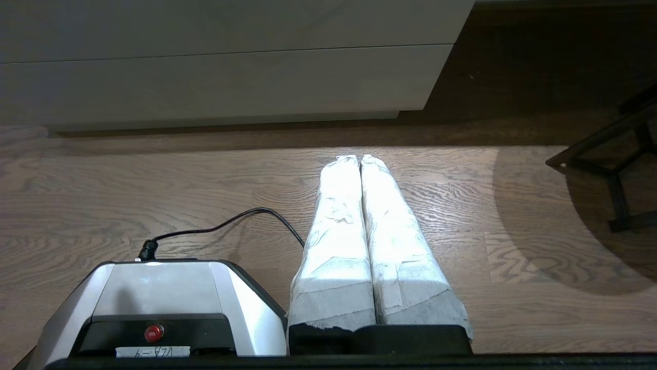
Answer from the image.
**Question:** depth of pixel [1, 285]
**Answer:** 87.0 centimetres

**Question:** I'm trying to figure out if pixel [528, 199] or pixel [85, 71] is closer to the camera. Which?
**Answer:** Pixel [85, 71]

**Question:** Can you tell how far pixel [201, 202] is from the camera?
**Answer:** 91.2 centimetres

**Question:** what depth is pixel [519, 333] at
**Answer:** 80.3 centimetres

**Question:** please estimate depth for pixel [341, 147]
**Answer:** 94.1 centimetres

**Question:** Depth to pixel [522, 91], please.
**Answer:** 96.0 centimetres

